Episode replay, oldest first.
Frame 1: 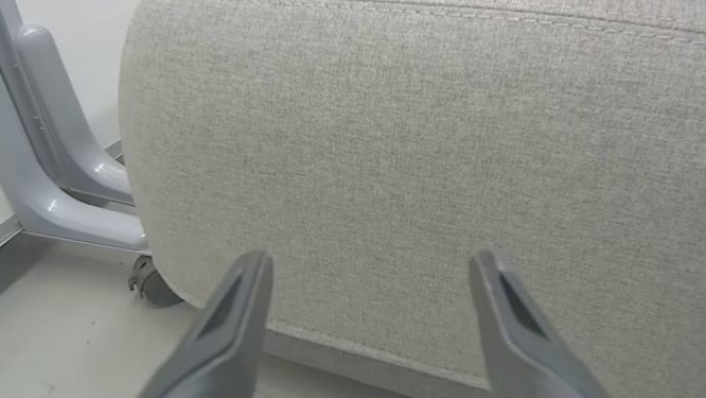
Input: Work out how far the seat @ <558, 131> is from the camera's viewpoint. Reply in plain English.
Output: Roughly 22.1 centimetres from the viewpoint.
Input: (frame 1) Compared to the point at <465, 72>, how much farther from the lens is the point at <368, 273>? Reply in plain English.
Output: About 6.4 centimetres.
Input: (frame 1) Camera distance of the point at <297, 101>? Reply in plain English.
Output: It's roughly 26.3 centimetres from the lens.
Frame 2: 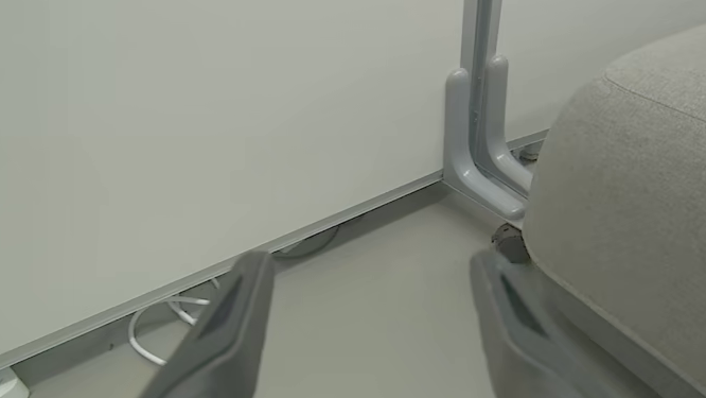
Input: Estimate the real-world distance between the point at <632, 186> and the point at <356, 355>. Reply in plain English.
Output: Roughly 37.9 centimetres in a straight line.
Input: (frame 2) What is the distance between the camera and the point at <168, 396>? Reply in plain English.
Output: About 7.3 centimetres.
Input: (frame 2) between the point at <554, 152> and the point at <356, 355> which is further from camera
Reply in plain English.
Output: That would be the point at <356, 355>.
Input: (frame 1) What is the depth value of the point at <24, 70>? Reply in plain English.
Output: 53.5 centimetres from the camera.
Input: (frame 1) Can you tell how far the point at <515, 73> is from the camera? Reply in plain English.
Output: Looks like 22.3 centimetres.
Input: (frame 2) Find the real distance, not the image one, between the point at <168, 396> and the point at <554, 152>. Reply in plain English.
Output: I get 51.4 centimetres.
